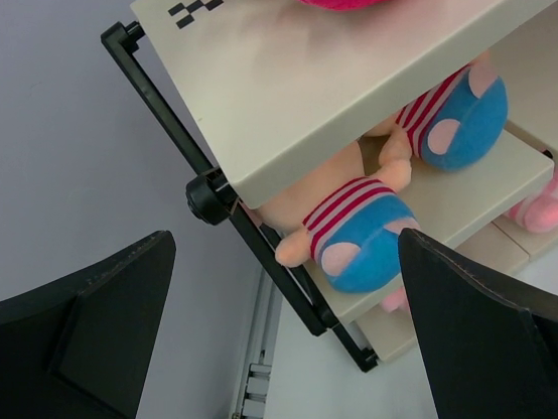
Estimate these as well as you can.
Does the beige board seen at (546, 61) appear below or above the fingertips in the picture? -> In the picture, the beige board seen at (546, 61) is above the fingertips.
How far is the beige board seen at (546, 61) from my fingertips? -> I'd put it at 0.38 meters.
